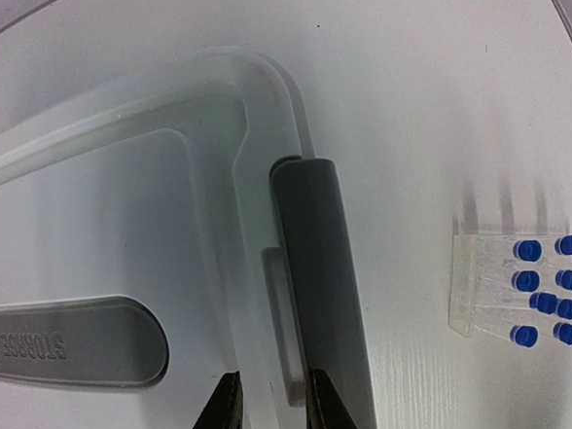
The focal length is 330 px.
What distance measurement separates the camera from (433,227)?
0.25 m

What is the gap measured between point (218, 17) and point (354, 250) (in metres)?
0.25

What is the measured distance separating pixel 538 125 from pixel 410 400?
27.2 cm

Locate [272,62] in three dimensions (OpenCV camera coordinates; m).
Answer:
(-0.011, -0.133, 0.274)

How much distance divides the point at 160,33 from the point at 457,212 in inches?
12.73

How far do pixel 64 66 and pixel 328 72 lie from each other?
11.50 inches

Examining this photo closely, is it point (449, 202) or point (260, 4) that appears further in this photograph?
point (260, 4)

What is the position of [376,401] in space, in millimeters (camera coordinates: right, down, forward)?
(76, 154, 240)

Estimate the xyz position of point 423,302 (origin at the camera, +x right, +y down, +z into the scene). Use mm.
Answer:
(110, 69, 246)

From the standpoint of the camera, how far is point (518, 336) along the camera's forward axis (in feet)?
0.54

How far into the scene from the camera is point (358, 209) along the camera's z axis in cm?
25.7

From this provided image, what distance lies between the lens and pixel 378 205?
25.5cm

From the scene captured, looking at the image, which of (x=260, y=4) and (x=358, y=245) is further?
(x=260, y=4)

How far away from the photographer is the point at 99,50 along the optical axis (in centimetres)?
29.3

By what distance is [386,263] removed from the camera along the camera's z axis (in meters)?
0.25

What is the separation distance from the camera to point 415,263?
0.817ft

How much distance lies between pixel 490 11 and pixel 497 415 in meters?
0.40

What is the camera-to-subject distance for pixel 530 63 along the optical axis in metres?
0.25

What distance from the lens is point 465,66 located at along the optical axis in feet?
0.84

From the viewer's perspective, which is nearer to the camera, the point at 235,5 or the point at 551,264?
the point at 551,264

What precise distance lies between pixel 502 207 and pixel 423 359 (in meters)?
0.14
